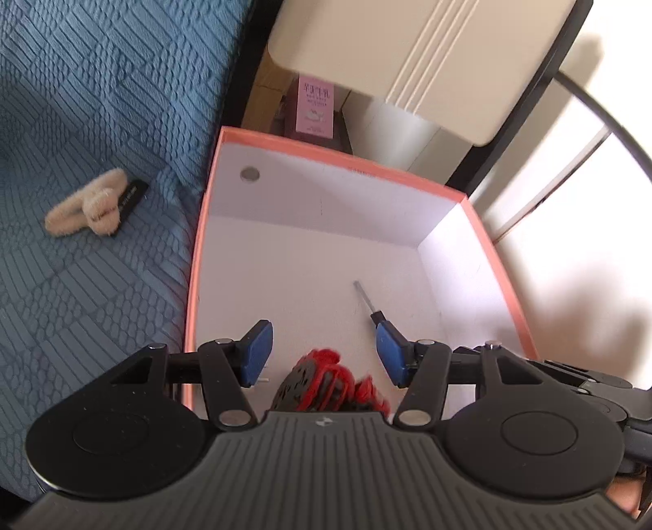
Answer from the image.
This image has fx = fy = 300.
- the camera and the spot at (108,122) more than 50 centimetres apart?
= No
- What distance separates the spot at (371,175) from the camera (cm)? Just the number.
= 31.9
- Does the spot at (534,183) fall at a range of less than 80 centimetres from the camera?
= Yes
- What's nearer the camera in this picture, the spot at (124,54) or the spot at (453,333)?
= spot at (124,54)
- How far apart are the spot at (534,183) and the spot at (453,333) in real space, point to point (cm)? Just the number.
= 26.3
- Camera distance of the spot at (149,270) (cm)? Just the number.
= 26.1
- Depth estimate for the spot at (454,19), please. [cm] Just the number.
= 20.7
